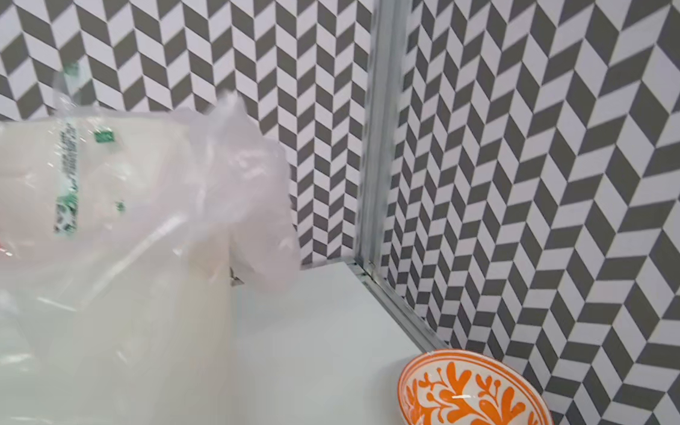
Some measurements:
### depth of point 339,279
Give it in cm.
59.5cm.

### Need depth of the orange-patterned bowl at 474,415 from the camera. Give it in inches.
14.9in.

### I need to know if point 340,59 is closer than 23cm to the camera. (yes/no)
No.

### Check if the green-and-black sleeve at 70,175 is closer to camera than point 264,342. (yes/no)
Yes.

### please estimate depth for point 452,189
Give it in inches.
20.1in.

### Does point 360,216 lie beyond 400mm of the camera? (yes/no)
Yes.

